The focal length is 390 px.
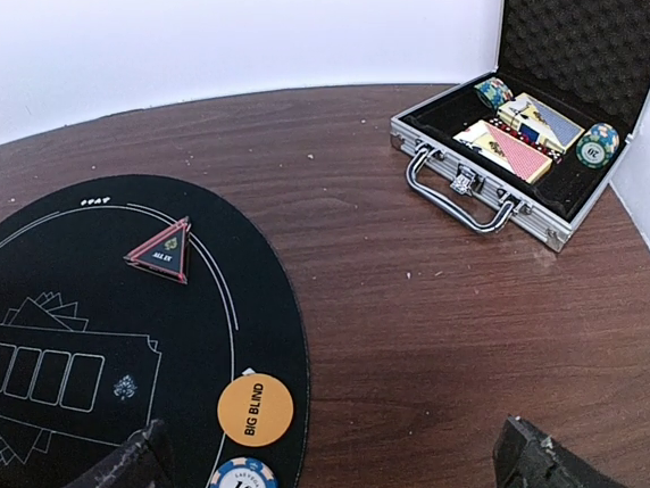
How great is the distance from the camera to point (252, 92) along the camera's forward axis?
1.673 feet

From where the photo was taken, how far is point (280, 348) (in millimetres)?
253

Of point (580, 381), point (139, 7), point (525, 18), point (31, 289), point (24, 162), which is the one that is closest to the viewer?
point (580, 381)

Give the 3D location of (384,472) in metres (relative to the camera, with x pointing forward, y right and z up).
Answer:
(0.197, 0.034, -0.134)

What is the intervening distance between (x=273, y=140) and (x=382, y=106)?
5.60 inches

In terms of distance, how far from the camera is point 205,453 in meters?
0.208

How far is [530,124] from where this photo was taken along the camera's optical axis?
369 millimetres

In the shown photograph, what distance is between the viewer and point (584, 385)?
213 millimetres

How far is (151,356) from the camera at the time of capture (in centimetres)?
25.3

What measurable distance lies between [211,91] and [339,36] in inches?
7.85

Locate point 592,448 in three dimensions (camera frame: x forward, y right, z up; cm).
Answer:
(18.4, 17.3, -13.3)

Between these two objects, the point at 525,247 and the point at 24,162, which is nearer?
the point at 525,247

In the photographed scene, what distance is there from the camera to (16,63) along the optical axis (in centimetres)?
44.7

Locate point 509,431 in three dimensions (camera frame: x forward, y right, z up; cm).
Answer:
(8.8, 5.0, -5.1)

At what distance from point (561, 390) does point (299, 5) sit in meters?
0.495

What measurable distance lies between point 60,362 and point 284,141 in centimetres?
31.2

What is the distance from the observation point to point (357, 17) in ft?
1.440

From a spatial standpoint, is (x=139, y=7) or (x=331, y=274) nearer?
(x=331, y=274)

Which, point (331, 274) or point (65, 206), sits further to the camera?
point (65, 206)

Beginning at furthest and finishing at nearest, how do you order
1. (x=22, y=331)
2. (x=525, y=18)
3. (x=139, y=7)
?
(x=139, y=7)
(x=525, y=18)
(x=22, y=331)

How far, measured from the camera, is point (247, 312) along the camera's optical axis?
27.4 cm

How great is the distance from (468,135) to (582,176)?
0.124 metres

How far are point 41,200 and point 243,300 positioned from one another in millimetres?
326
